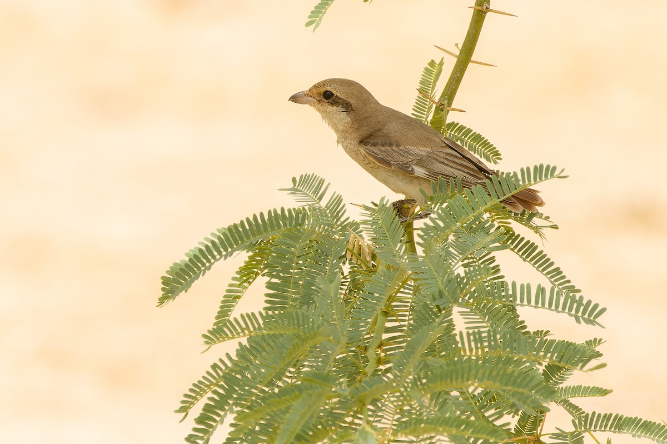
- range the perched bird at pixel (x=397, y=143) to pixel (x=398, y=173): 1.8 centimeters
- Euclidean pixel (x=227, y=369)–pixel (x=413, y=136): 26.2 centimeters
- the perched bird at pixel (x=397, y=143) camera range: 63.1 centimeters
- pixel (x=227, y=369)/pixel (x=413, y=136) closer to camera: pixel (x=227, y=369)
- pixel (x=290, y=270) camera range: 45.0 centimeters
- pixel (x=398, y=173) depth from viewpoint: 63.2 centimeters
